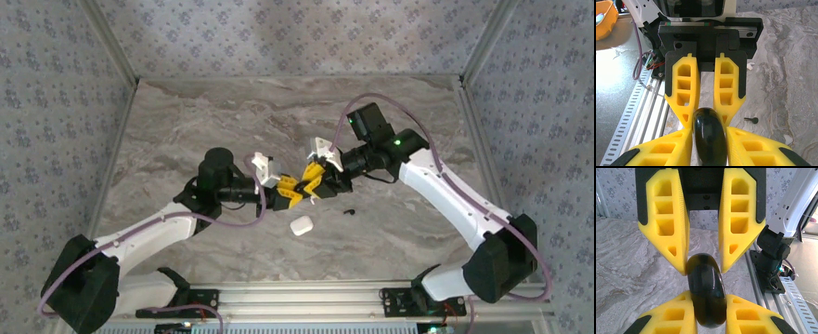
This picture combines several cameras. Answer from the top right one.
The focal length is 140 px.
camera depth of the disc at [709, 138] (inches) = 3.1
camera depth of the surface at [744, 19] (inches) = 4.7
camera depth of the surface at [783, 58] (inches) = 16.5
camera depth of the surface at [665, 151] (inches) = 2.9
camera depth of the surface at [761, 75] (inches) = 15.5
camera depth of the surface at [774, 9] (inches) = 22.4
